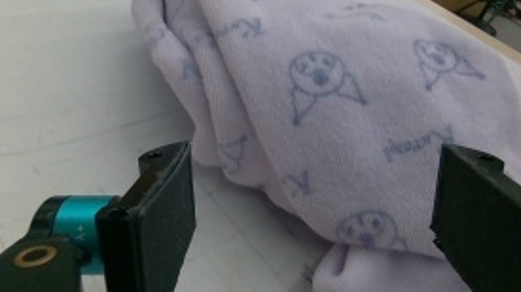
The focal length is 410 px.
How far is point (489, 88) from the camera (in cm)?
16.5
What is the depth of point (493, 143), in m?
0.160
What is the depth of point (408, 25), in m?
0.170
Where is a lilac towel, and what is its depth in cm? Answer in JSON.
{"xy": [326, 84], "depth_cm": 15.3}
